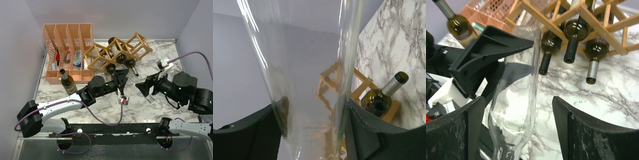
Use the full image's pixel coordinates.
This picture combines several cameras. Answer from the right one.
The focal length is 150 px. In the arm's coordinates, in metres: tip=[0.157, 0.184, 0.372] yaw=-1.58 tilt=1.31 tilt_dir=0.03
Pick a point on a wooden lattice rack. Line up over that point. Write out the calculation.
Wooden lattice rack: pixel (599, 29)
Going straight down, the gripper lands at: (525, 108)
Error right in the image ≈ 0.182 m
Error up in the image ≈ 0.245 m
Image right, in the arm's axes = (cos(yaw), sin(yaw)) = (cos(-1.58), sin(-1.58)) = (-0.009, -1.000)
Image up, in the arm's axes = (-sin(yaw), cos(yaw)) = (1.000, -0.009)
Move = error right × image right + error up × image up = 0.182 × (-0.009, -1.000) + 0.245 × (1.000, -0.009) = (0.243, -0.184) m
Target = tip + move = (0.157, 0.184) + (0.243, -0.184) = (0.400, 0.000) m
Length of the move = √(0.243² + (-0.184)²) = 0.305 m
Lined up already (within 0.02 m)? 0.305 ≥ 0.02, so no
